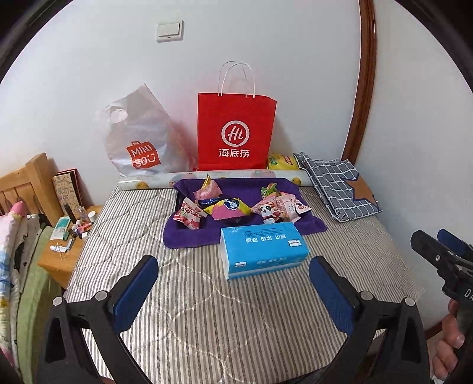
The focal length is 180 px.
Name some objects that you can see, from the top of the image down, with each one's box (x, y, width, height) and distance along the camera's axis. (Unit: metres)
- red paper bag: [197, 75, 79, 95]; 0.518 m
- white plastic bag: [100, 84, 93, 93]; 0.438 m
- folded plaid cloth: [294, 152, 88, 70]; 0.576 m
- yellow snack package: [267, 154, 32, 16]; 0.639 m
- purple towel: [163, 178, 164, 70]; 0.359 m
- pink snack package: [194, 180, 28, 21]; 0.447 m
- green snack package: [261, 183, 19, 15]; 0.477 m
- pink snack package: [280, 192, 32, 22]; 0.437 m
- pink snack package: [251, 193, 25, 21]; 0.451 m
- pink snack package: [278, 195, 23, 28]; 0.444 m
- pink snack package: [173, 198, 34, 32]; 0.397 m
- yellow snack package: [204, 198, 47, 22]; 0.393 m
- pink snack package: [259, 201, 19, 23]; 0.408 m
- blue tissue pack: [218, 222, 91, 57]; 0.307 m

